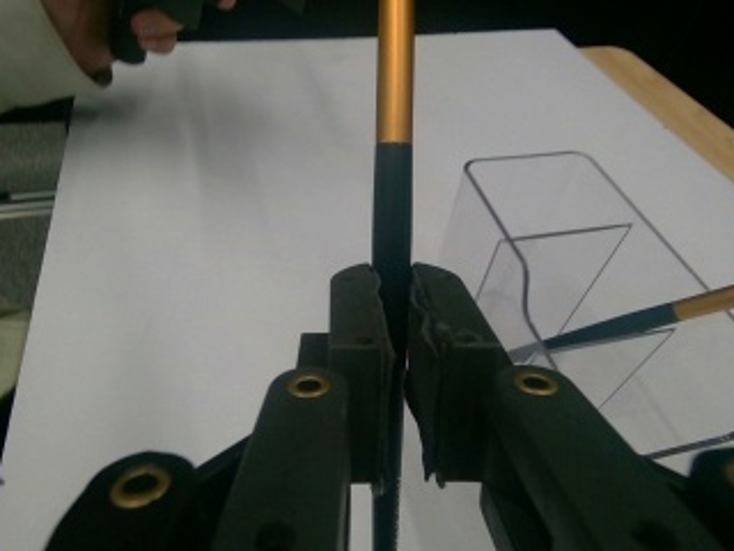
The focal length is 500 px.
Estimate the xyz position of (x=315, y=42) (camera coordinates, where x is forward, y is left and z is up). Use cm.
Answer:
(49.6, 5.2, 23.3)

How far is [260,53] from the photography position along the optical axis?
0.47 m

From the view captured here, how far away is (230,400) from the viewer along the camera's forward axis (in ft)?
0.78

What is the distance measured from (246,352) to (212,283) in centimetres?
5.2

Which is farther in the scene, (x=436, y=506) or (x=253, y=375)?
(x=253, y=375)

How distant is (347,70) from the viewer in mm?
465

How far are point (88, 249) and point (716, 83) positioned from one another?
1622 millimetres

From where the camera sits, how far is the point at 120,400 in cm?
23.2

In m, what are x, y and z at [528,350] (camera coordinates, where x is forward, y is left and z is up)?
(0.178, -0.057, -0.026)

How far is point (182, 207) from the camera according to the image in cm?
32.2

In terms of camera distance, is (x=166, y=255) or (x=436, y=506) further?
(x=166, y=255)

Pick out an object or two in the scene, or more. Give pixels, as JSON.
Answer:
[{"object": "black-and-gold brush", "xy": [393, 138]}]

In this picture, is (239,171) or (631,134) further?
(631,134)

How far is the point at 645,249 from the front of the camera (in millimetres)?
201

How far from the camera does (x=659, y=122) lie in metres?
0.46

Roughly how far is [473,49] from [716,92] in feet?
4.04

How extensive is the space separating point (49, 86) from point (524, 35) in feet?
1.55

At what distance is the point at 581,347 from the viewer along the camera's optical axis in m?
0.21
